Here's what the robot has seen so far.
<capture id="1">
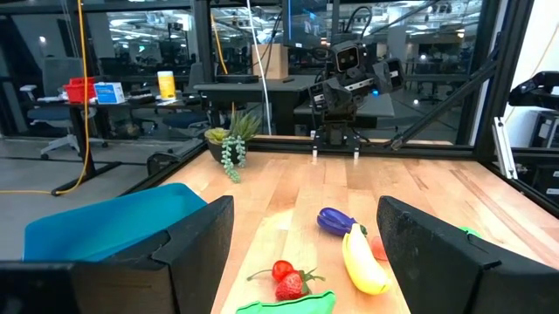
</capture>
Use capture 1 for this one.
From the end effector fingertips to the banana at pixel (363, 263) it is 23.0 cm.
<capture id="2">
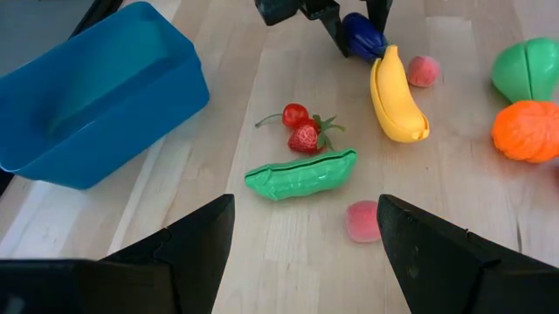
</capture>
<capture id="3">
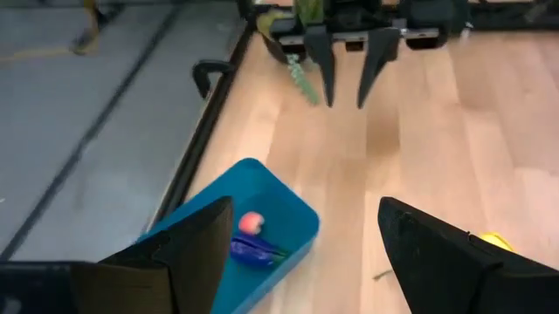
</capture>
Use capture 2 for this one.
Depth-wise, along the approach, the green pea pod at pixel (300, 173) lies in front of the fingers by 11.1 cm.
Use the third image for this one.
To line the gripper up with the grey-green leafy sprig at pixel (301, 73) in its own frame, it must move 2.9 cm up.
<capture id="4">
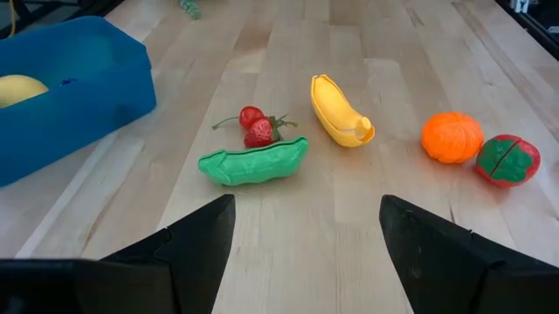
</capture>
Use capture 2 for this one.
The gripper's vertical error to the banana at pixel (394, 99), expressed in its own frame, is 2.2 cm up.
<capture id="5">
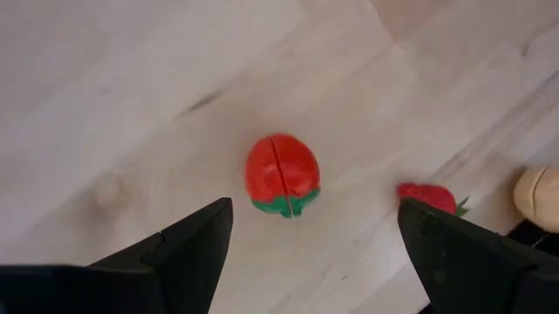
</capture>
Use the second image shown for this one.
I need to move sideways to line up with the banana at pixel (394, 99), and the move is 8.5 cm right.
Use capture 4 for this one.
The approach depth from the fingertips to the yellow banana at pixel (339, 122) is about 15.9 cm.
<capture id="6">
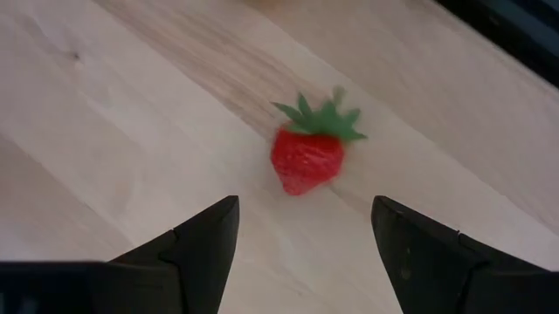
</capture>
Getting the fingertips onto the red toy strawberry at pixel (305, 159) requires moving 0.1 cm left, 1.9 cm up and 0.4 cm forward.
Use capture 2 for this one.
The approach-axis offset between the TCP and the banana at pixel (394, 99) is 14.7 cm.
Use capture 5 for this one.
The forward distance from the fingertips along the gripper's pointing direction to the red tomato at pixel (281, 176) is 3.3 cm.
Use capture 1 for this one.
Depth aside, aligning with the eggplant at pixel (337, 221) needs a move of 6.6 cm right and 16.3 cm down.
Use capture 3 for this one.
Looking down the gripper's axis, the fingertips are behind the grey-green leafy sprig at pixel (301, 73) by 41.5 cm.
